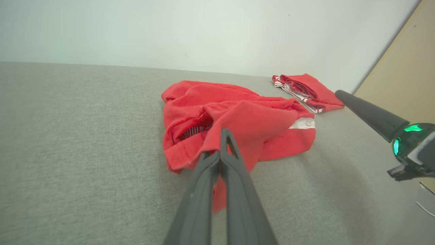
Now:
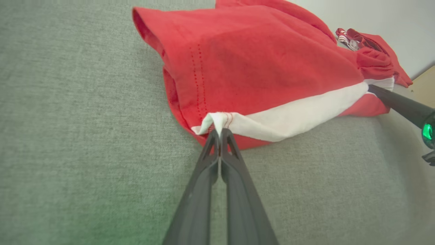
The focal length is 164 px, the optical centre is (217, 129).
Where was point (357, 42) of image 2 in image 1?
[289, 85]
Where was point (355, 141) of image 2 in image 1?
[290, 186]
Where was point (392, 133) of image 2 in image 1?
[326, 164]
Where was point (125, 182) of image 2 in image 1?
out of view
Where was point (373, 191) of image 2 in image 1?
[311, 228]
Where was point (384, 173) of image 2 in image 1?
[321, 207]
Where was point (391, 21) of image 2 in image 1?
[319, 52]
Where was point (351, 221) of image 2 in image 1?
out of view
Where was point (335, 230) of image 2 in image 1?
out of view
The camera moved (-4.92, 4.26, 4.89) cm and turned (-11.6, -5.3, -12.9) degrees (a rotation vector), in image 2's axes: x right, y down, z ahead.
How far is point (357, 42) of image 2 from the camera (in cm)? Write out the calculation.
Same point in image 1: (289, 85)
Lens distortion: too large to triangulate
Depth ≈ 36.8 cm
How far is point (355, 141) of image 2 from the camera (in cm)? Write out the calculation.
Same point in image 1: (290, 186)
Lens distortion: too large to triangulate
Depth ≈ 17.7 cm
